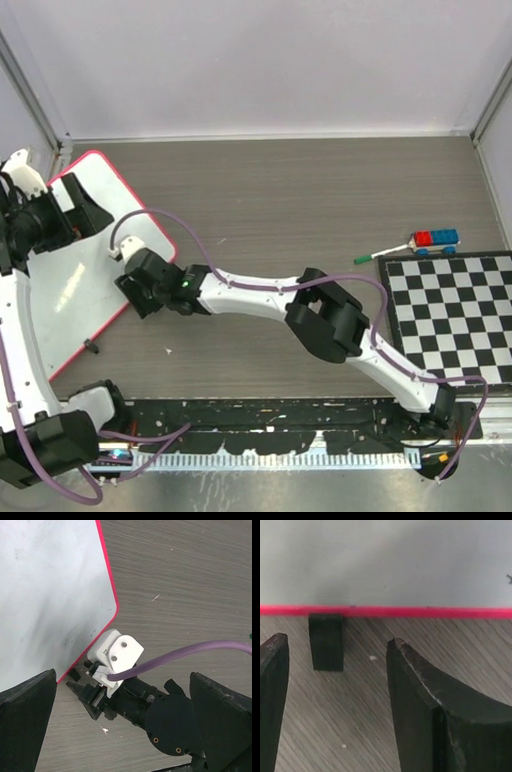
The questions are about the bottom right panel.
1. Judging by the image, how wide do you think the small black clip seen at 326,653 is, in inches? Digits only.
0.5
